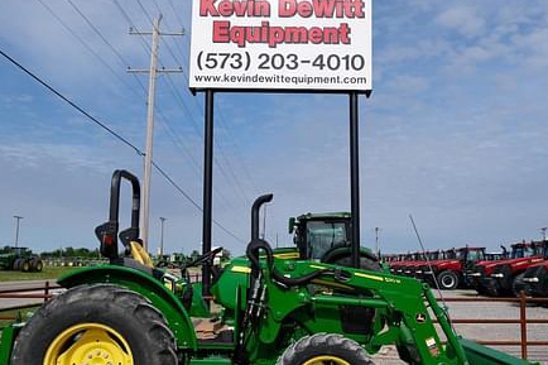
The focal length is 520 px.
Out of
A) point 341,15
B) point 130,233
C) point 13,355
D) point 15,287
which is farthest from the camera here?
point 15,287

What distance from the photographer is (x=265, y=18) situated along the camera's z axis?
660cm

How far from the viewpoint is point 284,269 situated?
14.5ft

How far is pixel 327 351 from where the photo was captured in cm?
388

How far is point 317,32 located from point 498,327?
810cm

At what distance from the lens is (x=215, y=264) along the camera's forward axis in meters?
5.21

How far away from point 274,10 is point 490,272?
15591 mm

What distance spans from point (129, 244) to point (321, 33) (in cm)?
351

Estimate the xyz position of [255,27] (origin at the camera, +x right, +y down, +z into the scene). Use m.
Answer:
(-0.22, -1.91, 6.61)

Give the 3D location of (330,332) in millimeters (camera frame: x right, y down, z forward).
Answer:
(492, 1315, 4496)

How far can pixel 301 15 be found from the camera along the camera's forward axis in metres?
6.60

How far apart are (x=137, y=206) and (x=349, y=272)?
2.18m

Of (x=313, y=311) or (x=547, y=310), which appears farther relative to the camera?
(x=547, y=310)

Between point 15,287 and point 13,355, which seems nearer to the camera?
point 13,355

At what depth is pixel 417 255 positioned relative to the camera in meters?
30.9

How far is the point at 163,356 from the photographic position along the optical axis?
386 cm

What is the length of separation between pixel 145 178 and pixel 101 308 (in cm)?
1364

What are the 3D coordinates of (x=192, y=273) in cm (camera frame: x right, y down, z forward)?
(-117, 131, 752)

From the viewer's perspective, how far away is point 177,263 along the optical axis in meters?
5.52

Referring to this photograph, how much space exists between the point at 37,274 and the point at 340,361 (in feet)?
116

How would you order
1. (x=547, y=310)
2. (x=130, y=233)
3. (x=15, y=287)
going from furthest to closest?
(x=15, y=287) → (x=547, y=310) → (x=130, y=233)

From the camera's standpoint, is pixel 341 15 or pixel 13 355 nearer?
pixel 13 355

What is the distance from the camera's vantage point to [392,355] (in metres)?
7.58
